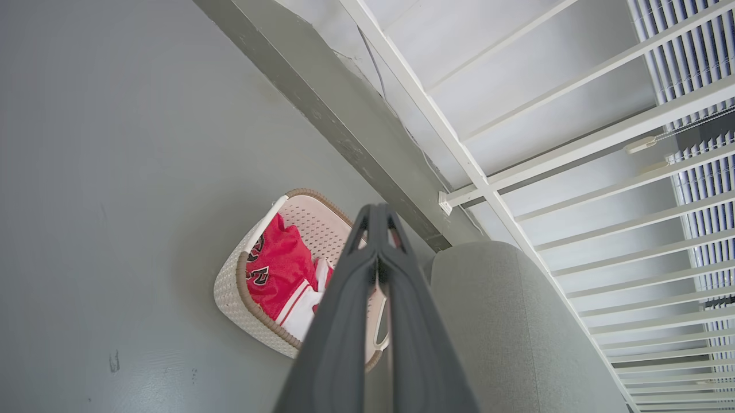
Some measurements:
* **camera depth of point (385, 32):** 28.0 inches.
* **the basket at (230, 292) distance from viewpoint:** 14.2 inches.
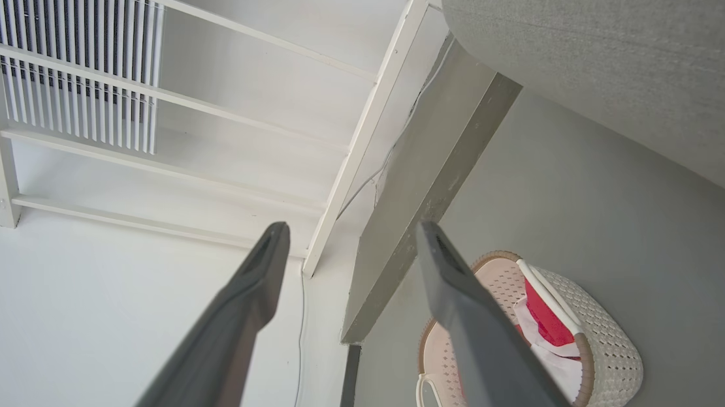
* **camera depth of the basket at (610, 357):** 12.4 inches.
* **point (516, 40) distance from viewpoint:** 10.5 inches.
